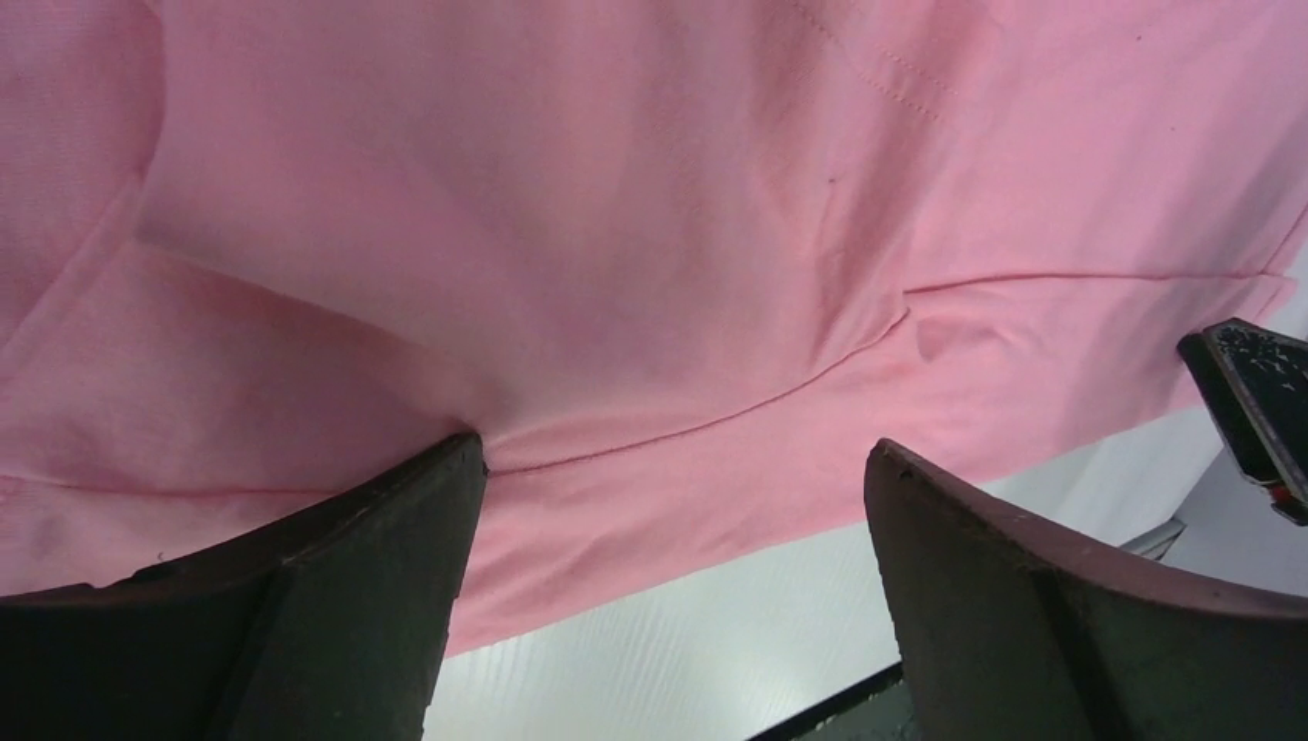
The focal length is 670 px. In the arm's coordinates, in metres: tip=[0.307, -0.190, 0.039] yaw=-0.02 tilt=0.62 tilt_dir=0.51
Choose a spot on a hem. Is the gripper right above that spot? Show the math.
Hem: at (694, 425)
Spot straight below the gripper: (616, 406)
Error right in the image ~ 0.025 m
Error up in the image ~ -0.017 m
Image right, in the arm's axes = (cos(yaw), sin(yaw)) = (cos(-0.02), sin(-0.02)) = (1.000, -0.020)
Image up, in the arm's axes = (-sin(yaw), cos(yaw)) = (0.020, 1.000)
Move = error right * image right + error up * image up = 0.025 * (1.000, -0.020) + (-0.017) * (0.020, 1.000) = (0.025, -0.018) m
New position = tip + move = (0.307, -0.190) + (0.025, -0.018) = (0.332, -0.208) m
Distance to move = sqrt(0.025**2 + (-0.018)**2) = 0.031 m
Lined up (within 0.02 m)? 0.031 >= 0.02, so no
